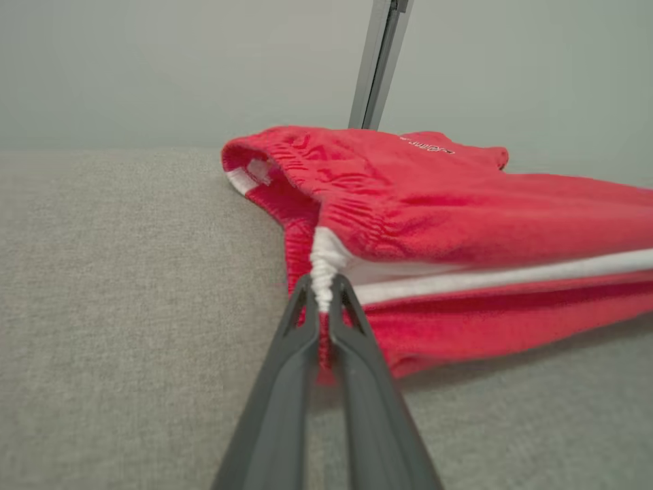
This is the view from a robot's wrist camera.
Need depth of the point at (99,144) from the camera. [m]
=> It's roughly 0.514 meters from the lens.
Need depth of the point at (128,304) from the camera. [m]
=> It's roughly 0.141 meters from the lens.
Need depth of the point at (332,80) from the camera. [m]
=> It's roughly 0.559 meters from the lens.
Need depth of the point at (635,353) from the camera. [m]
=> It's roughly 0.163 meters from the lens.
